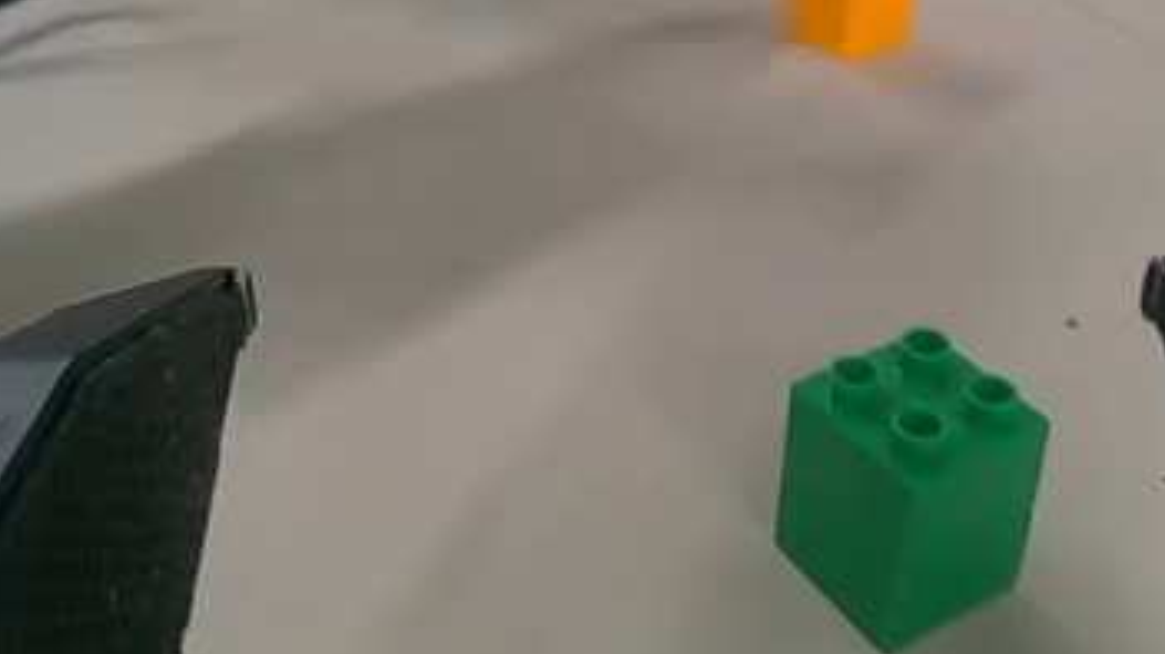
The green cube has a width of 5.3 cm.
